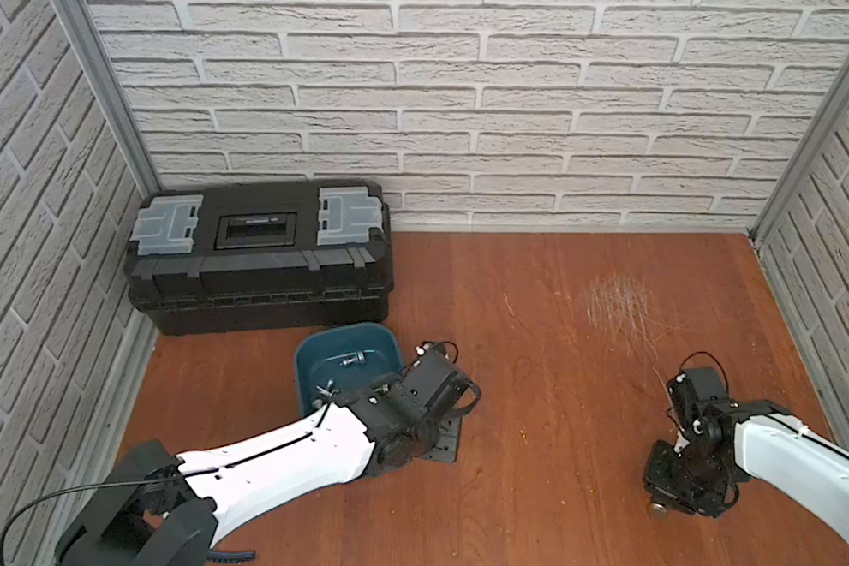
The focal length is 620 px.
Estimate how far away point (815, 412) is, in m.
0.989
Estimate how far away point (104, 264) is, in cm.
103.2
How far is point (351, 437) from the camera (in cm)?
57.9
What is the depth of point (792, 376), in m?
1.025
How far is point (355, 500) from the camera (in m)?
0.893
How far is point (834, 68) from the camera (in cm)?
99.5
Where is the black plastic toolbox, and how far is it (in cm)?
(250, 255), 95.3 cm
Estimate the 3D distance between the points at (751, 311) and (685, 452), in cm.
46.2
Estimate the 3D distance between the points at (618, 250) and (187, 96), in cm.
82.9
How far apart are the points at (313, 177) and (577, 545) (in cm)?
78.2
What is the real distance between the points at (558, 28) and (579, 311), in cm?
47.2
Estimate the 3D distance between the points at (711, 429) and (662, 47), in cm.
61.7
